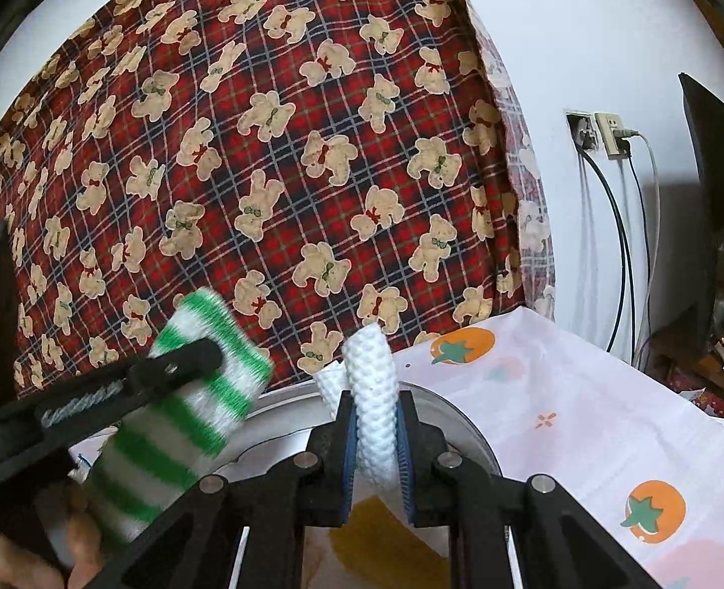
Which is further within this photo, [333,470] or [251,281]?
[251,281]

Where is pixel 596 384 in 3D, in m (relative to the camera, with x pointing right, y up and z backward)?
(0.225, -0.081, -0.223)

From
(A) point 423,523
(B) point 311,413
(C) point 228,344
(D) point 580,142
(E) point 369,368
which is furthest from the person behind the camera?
(D) point 580,142

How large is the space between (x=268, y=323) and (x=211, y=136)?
0.841ft

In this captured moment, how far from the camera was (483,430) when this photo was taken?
0.236 meters

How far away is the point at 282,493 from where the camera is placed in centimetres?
6.0

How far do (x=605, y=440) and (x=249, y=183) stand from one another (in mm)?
444

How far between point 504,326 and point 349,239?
24.2 cm

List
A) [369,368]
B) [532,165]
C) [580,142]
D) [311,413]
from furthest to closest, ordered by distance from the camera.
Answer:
1. [580,142]
2. [532,165]
3. [311,413]
4. [369,368]

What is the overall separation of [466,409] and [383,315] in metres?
0.185

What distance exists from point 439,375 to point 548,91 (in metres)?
0.504

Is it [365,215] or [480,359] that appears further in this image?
[365,215]

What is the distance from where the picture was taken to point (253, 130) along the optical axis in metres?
0.321

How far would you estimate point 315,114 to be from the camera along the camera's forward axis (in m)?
0.327

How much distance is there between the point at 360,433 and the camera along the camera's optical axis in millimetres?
107

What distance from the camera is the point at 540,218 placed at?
35.9cm

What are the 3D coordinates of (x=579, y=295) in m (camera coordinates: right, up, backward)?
(0.392, 0.006, -0.457)

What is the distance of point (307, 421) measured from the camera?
283 mm

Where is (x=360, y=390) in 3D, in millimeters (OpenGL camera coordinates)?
(-1, -34, -105)

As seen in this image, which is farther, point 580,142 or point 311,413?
point 580,142

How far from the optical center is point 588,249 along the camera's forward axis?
17.22 inches

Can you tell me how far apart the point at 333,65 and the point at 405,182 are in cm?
18.5

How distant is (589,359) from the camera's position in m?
0.260
